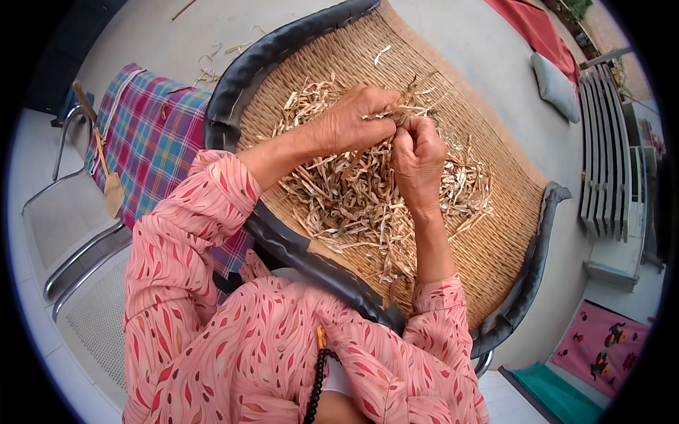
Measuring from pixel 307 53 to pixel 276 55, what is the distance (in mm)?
78

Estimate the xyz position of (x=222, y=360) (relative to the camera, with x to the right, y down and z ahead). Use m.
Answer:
(-0.091, 0.118, 0.121)

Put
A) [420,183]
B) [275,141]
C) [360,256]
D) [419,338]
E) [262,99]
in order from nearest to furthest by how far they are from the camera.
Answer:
1. [275,141]
2. [420,183]
3. [419,338]
4. [262,99]
5. [360,256]

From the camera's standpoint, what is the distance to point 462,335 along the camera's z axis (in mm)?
233

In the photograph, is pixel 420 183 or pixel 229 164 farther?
pixel 420 183

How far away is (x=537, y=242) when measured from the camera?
332 mm

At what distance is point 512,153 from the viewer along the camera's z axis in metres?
0.406

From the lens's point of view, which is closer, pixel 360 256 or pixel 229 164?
pixel 229 164

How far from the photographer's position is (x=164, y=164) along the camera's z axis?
1.420 feet

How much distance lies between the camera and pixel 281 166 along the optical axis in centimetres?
19.9

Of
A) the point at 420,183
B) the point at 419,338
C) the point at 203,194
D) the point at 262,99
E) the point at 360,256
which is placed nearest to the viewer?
the point at 203,194

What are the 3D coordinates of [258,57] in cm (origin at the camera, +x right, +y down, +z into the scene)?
(-11.2, -21.0, 23.2)

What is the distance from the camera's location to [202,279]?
16.9cm

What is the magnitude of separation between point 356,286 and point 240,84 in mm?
314

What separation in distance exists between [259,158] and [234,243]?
0.383 m

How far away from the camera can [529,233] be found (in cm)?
35.9

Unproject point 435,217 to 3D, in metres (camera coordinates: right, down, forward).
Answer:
(0.116, 0.009, 0.245)

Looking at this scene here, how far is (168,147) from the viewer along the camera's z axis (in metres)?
0.421

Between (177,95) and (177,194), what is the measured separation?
0.491m

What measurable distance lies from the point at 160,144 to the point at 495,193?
33.83 inches

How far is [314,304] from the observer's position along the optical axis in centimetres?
25.5

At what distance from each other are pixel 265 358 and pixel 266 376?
2.3 cm

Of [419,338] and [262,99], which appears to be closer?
[419,338]
